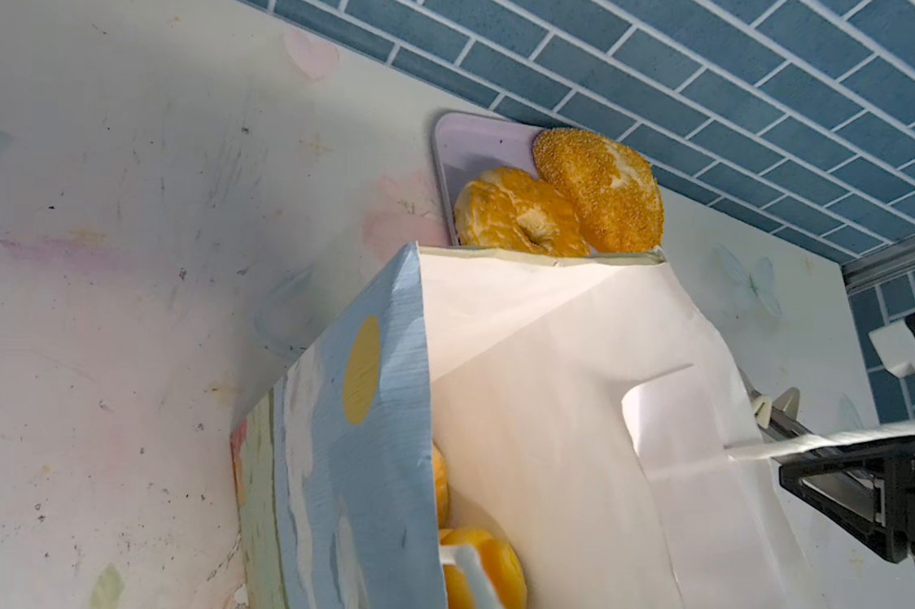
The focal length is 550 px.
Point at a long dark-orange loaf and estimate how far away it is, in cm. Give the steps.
Position in the image: (588, 167)
Endpoints: (574, 207), (642, 158)
Apparent size = √((642 − 574)² + (207 − 158)²) = 84 px
Actual size ≈ 8.5 cm
Distance = focal length × actual size ÷ apparent size = 550 × 8.5 ÷ 84 = 55.7 cm
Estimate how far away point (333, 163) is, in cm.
47.3
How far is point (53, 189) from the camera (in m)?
0.368
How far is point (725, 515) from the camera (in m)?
0.186
